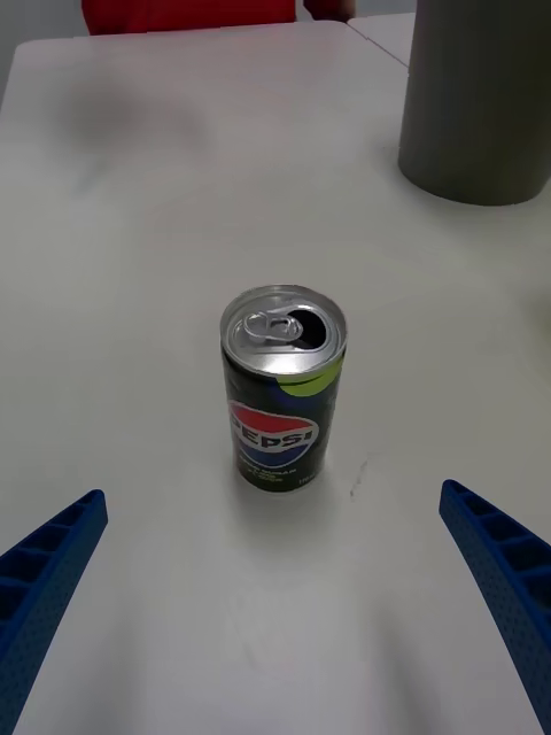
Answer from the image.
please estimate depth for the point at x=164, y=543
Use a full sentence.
As far as I can tell, the point at x=164, y=543 is 22.6 centimetres from the camera.
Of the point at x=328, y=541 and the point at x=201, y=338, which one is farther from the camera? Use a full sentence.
Of the point at x=201, y=338 and the point at x=328, y=541, the more distant from the viewpoint is the point at x=201, y=338.
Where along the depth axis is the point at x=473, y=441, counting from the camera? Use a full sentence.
The estimated depth of the point at x=473, y=441 from the camera is 26.9 centimetres.
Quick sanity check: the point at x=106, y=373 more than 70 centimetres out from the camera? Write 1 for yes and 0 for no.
0
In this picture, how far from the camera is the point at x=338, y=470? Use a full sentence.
The camera sees the point at x=338, y=470 at a depth of 25.6 centimetres.
